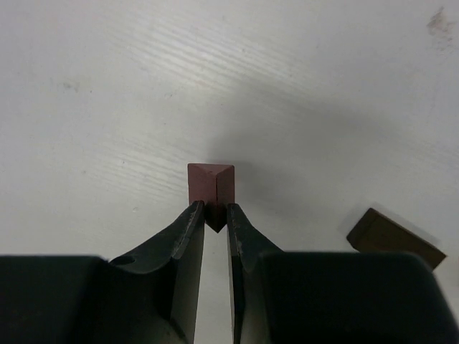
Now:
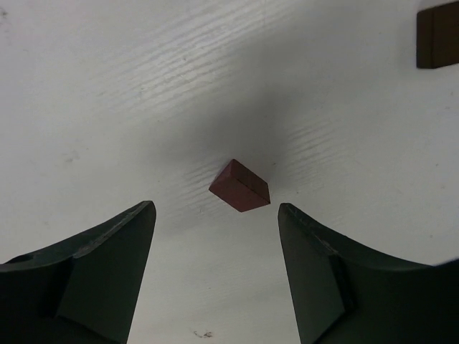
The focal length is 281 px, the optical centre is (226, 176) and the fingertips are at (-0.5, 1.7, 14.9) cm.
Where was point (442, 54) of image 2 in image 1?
[365, 245]
